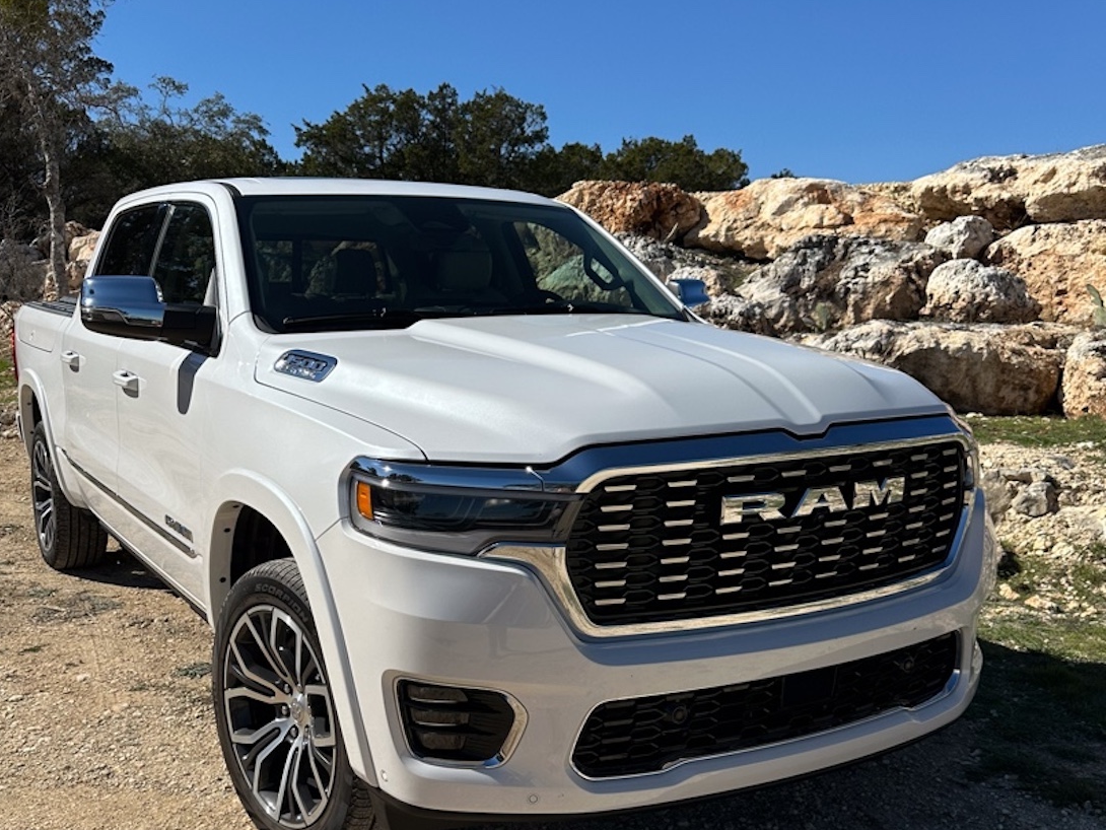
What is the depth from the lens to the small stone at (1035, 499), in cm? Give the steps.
Edge pixels: (1012, 502), (1058, 502)
True size across the view ≈ 24.5 cm
Apparent size = 1058 − 1012 = 46 px
Focal length ≈ 1120 px
Depth = focal length × true size / apparent size = 1120 × 24.5 / 46 = 596.5 cm
